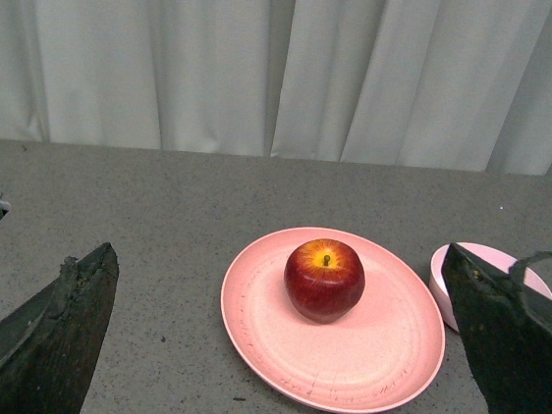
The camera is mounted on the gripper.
Suppose you stand behind the camera facing the same way. Which shoulder, right or left, is the plate at 368,362 closer to?
Right
Measured horizontally, which side edge of the photo is a longer distance from the plate at 368,362: left or right?
Left
